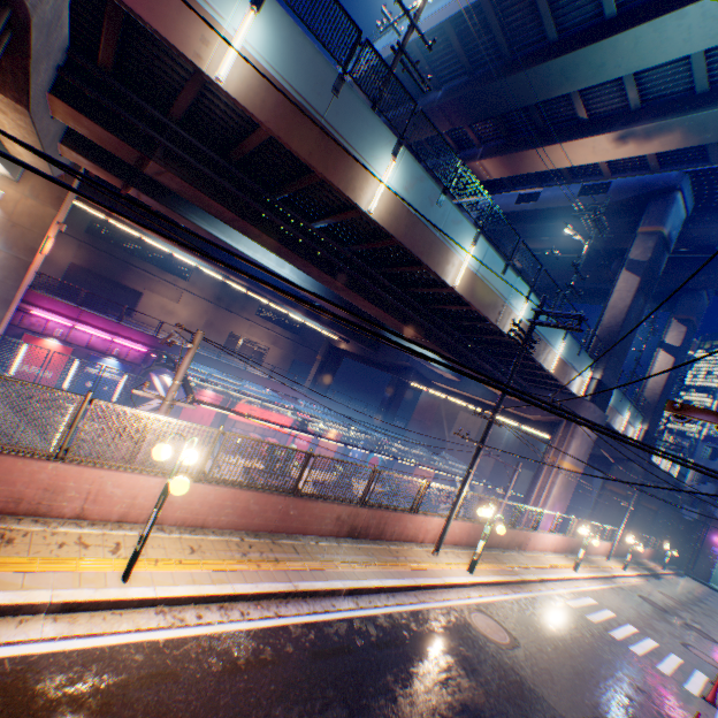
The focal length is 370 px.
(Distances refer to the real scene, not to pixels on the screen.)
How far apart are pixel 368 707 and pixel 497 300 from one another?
14817mm

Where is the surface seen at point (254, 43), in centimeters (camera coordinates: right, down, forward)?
(-246, -749, 875)

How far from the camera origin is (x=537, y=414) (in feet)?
82.6

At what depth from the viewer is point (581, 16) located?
17.5m

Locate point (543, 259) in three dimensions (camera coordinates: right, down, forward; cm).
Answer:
(2103, -1132, 4163)

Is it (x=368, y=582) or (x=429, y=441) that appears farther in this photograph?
(x=429, y=441)

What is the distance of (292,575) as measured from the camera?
799cm

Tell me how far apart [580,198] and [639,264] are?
7579 millimetres

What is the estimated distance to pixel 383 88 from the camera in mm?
10812

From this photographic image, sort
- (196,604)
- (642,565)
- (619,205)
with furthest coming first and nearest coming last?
(642,565) → (619,205) → (196,604)

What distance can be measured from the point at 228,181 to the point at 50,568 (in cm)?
1126

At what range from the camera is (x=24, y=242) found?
19.3 metres

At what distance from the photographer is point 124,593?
18.7ft

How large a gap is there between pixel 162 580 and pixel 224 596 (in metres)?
1.11

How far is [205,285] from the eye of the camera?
48.1 metres

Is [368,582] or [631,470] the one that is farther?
[631,470]

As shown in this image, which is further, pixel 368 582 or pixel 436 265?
pixel 436 265

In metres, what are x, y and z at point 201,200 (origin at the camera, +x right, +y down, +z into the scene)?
(-5.40, -5.45, 12.74)

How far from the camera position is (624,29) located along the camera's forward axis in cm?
1605

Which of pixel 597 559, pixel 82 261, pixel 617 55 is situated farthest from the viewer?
pixel 82 261

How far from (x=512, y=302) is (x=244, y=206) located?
40.4 feet

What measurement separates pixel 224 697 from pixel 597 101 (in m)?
29.6

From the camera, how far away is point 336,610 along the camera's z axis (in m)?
7.85
